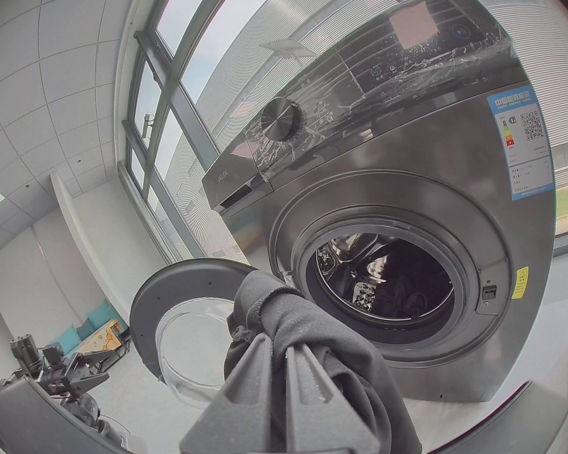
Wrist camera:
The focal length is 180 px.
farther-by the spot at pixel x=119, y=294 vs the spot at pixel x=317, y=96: 2.16 metres
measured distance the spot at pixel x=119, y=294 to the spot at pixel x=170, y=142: 2.79 metres
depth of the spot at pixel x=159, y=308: 0.34 metres
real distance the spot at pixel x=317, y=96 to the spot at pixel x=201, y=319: 0.45 metres
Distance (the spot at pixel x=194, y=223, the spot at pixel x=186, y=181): 0.60 metres
